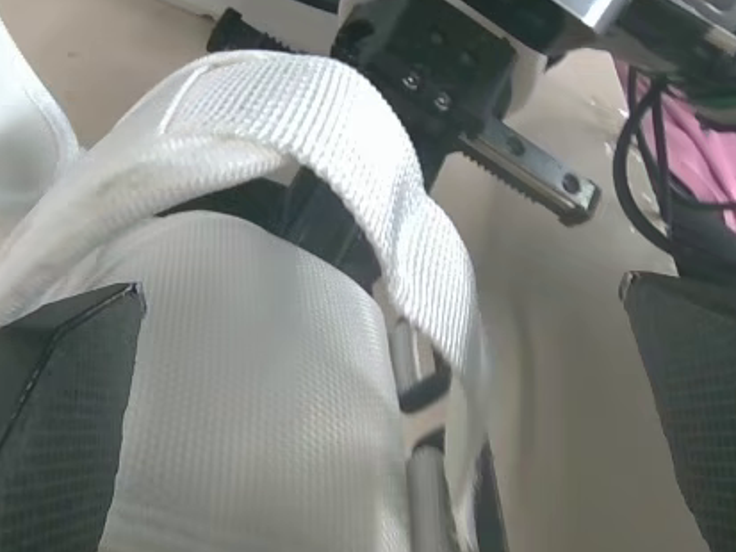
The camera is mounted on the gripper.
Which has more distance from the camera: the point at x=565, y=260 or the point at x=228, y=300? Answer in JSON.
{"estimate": "point at x=565, y=260"}

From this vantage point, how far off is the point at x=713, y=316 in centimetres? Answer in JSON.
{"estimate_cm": 8.1}

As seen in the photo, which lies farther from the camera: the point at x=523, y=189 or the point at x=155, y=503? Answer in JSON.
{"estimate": "point at x=523, y=189"}

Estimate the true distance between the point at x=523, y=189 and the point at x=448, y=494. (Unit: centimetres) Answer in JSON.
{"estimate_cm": 11.8}

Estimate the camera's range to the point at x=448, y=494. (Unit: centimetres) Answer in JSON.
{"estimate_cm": 11.1}

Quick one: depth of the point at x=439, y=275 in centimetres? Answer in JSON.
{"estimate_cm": 10.4}

